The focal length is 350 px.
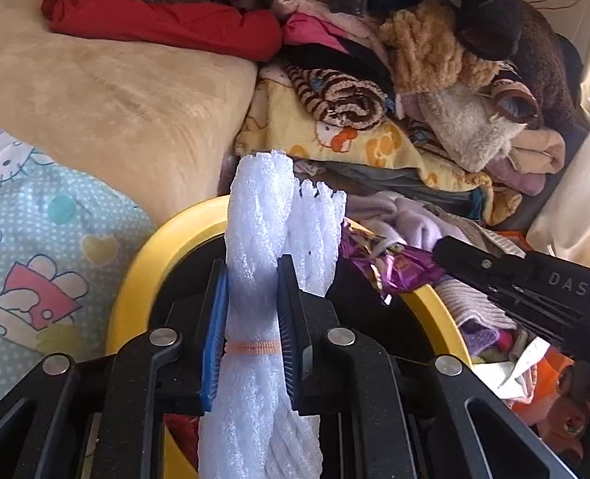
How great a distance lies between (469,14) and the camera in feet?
1.683

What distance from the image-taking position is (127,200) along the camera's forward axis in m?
0.275

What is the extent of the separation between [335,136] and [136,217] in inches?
21.63

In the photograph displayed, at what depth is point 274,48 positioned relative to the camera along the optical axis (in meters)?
0.693

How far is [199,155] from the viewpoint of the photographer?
41.3cm

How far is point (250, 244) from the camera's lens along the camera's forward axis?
0.362 feet

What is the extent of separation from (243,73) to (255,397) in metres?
0.687

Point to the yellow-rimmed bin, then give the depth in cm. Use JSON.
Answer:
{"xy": [137, 282], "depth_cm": 16.8}

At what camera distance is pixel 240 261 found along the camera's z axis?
0.363ft

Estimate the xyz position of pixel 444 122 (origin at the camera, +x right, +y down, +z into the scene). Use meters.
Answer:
(0.334, -0.242, 0.686)

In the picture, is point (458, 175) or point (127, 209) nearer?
point (127, 209)

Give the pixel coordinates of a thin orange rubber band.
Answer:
[253,347]

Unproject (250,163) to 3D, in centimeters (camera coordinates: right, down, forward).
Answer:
(-1.7, -2.9, 12.8)

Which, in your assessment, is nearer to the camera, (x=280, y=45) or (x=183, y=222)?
(x=183, y=222)

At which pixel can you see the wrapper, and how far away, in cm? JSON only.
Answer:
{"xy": [386, 265], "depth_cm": 22.4}

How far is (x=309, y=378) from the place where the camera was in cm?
7.3

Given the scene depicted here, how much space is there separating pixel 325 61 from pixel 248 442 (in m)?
0.733

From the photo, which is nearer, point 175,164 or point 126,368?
point 126,368

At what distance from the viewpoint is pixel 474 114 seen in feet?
2.162

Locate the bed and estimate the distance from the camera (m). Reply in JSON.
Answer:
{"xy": [109, 84], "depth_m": 0.385}

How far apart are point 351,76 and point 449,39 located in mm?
230
